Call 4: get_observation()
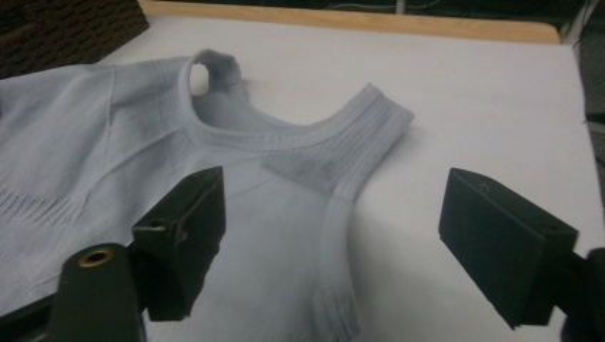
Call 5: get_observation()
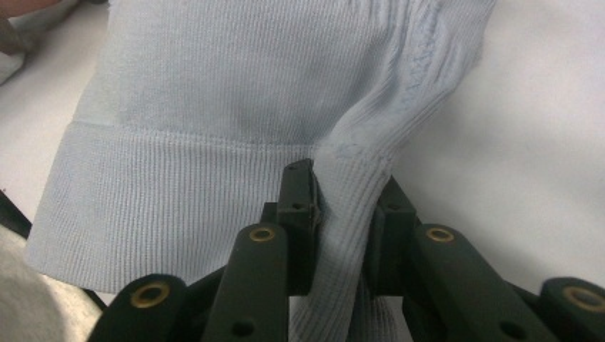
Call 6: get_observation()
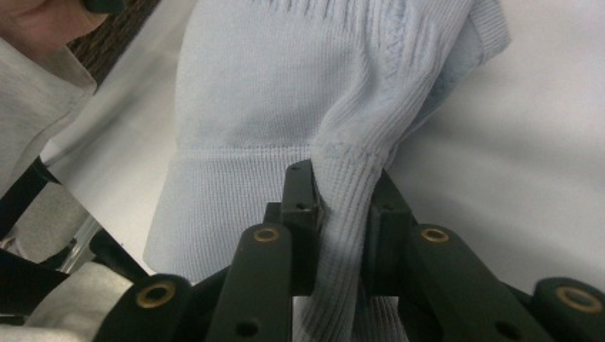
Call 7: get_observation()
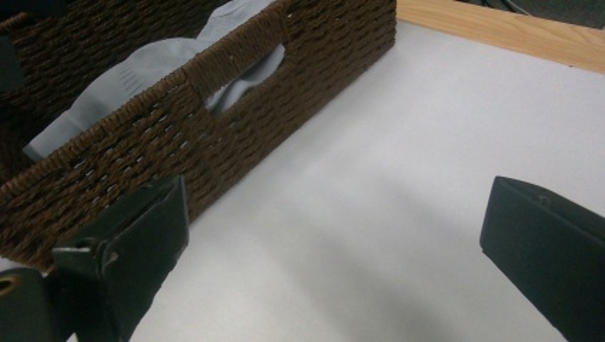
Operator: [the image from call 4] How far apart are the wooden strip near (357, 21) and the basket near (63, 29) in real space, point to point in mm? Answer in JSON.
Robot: {"answer_mm": 388}
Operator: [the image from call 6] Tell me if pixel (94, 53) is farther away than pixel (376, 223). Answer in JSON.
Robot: {"answer": true}
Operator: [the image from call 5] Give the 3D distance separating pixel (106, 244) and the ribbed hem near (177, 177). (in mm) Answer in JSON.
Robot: {"answer_mm": 32}
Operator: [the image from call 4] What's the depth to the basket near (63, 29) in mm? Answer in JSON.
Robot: {"answer_mm": 384}
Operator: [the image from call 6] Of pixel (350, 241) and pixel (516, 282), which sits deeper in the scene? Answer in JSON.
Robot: {"answer": "pixel (516, 282)"}
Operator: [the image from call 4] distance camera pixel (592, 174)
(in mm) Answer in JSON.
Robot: {"answer_mm": 216}
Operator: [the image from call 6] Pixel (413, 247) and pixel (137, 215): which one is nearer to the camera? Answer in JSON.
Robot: {"answer": "pixel (413, 247)"}
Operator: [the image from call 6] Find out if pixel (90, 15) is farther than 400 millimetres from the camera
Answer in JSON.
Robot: {"answer": false}
